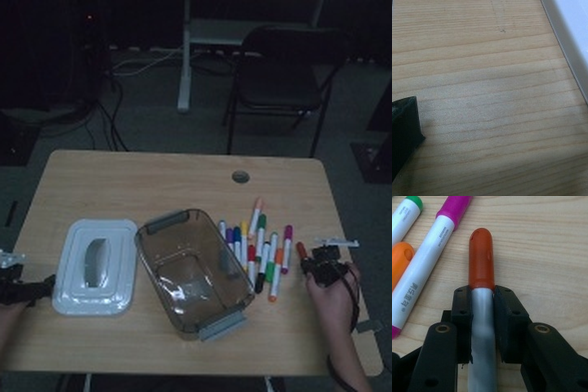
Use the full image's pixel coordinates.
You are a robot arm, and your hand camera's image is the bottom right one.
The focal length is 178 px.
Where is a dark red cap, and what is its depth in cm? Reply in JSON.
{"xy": [481, 257], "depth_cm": 9.8}
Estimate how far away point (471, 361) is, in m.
0.08
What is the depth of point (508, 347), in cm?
7.5
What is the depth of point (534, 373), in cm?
6.7
